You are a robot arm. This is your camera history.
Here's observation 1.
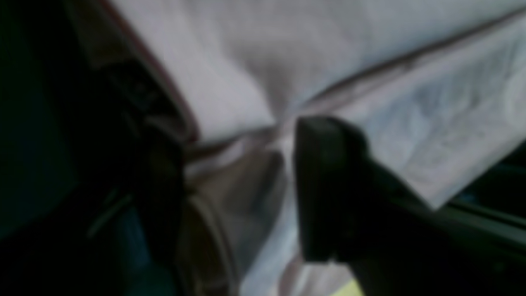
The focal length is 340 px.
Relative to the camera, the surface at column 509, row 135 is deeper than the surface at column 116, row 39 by 7 inches.
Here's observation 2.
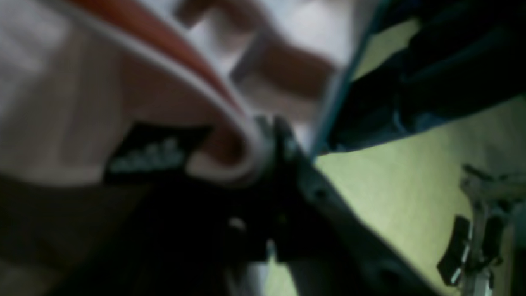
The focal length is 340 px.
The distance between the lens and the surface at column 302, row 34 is 9 inches.
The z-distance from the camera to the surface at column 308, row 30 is 9 inches.
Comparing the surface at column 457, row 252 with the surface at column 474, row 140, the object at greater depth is the surface at column 474, row 140.
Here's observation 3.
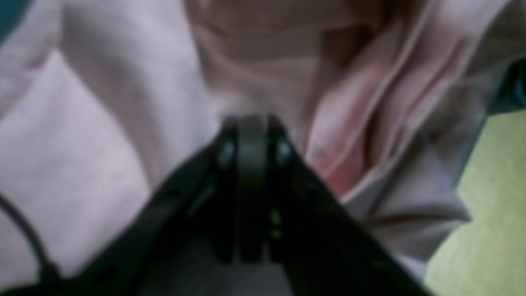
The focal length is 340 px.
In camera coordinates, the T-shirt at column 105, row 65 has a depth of 5 inches.
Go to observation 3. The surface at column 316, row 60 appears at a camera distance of 6 inches.
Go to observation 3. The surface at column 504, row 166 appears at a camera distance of 50 inches.
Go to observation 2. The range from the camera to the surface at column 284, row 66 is 9 inches.
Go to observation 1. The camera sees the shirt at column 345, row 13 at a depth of 5 inches.
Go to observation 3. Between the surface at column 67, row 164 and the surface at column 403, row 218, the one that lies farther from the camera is the surface at column 403, row 218.
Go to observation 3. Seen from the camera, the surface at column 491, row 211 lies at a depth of 49 inches.
